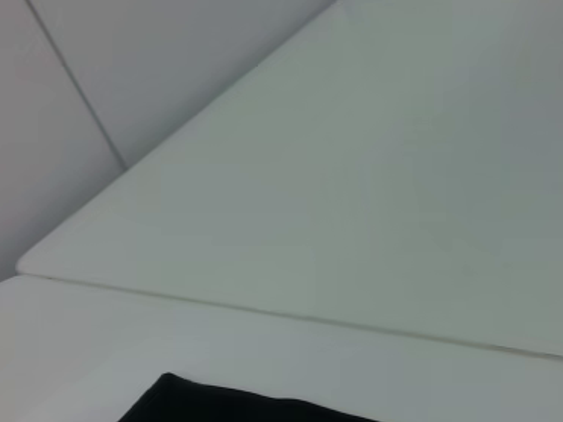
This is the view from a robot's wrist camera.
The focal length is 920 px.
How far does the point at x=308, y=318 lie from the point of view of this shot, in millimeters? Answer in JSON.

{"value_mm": 606}

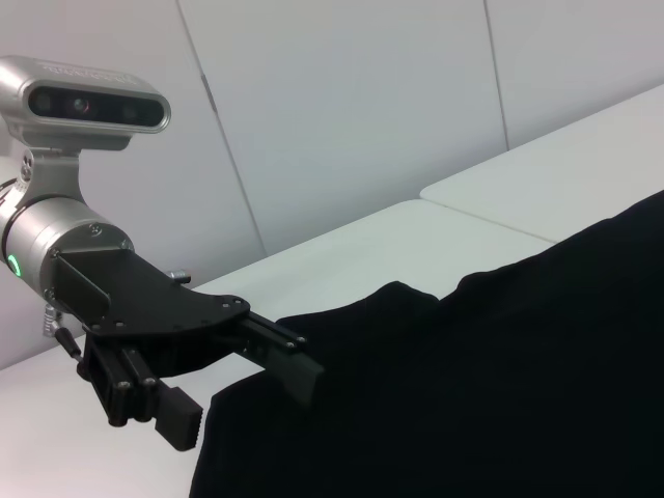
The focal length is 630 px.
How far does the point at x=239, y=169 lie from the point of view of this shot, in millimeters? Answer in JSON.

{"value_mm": 799}

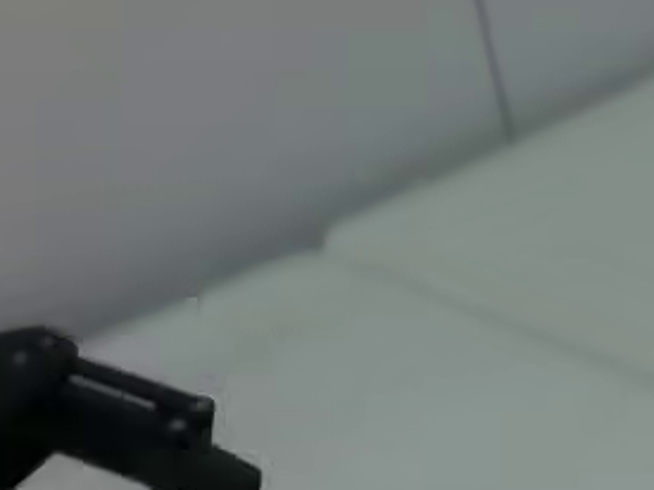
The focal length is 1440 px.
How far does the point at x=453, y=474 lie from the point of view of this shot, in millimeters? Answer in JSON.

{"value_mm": 607}

